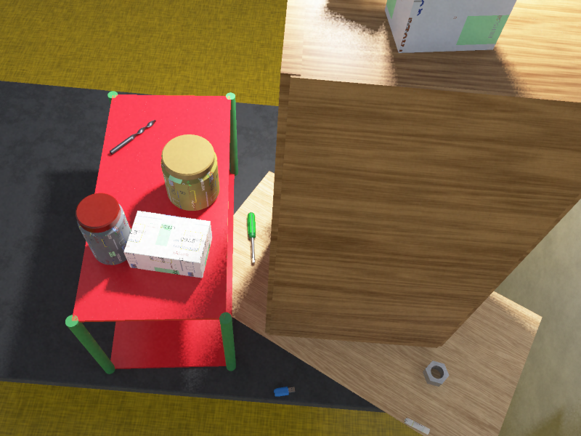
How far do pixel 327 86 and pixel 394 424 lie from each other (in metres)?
1.523

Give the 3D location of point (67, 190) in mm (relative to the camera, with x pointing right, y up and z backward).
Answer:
(-489, 60, -1167)

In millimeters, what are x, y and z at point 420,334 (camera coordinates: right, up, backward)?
(238, -213, -973)

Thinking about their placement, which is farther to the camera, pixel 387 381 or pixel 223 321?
pixel 387 381

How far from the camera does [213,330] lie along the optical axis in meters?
1.015

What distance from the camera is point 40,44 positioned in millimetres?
2554

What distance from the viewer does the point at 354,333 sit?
0.990 m

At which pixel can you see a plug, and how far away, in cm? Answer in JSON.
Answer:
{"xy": [283, 391], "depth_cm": 95.8}

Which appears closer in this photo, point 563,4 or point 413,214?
point 563,4

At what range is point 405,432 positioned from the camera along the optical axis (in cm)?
172.5

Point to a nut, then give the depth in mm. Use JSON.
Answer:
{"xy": [440, 369], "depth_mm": 995}

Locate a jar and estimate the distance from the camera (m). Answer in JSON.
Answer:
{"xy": [190, 172], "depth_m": 0.792}

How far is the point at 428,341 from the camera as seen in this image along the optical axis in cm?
100.4

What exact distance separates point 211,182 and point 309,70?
0.397 m

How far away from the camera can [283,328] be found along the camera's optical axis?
986mm

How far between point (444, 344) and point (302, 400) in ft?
0.977

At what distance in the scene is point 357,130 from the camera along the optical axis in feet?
1.689

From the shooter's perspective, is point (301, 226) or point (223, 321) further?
point (223, 321)

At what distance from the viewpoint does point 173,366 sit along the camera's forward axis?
38.38 inches

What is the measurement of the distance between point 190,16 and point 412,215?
2422mm
